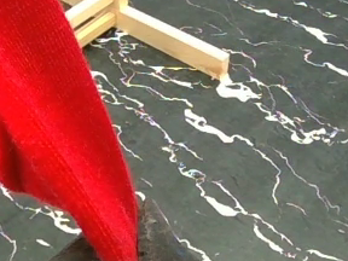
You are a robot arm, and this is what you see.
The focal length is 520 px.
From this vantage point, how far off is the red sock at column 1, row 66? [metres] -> 0.088m
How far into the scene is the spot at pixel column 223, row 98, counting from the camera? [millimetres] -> 477mm
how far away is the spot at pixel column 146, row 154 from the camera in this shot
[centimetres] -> 42.8cm
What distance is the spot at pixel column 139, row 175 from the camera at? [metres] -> 0.413m
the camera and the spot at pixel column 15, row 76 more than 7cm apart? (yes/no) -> yes
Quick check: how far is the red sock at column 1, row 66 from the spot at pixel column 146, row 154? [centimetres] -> 34.1cm
